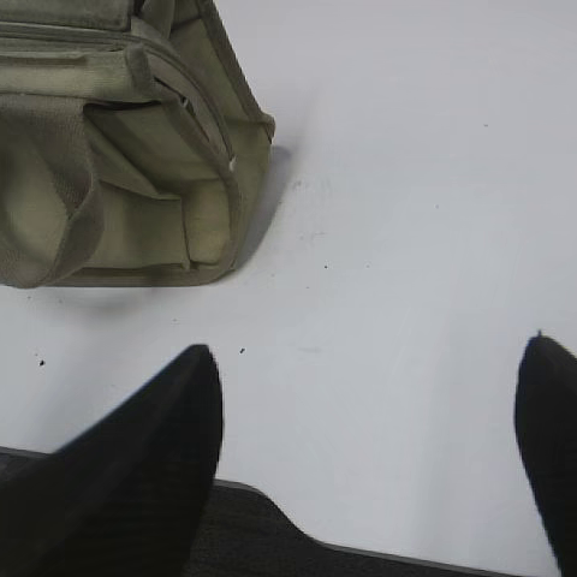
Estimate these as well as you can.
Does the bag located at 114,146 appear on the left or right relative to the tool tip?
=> left
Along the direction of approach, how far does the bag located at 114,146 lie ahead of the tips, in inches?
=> about 9.6 in
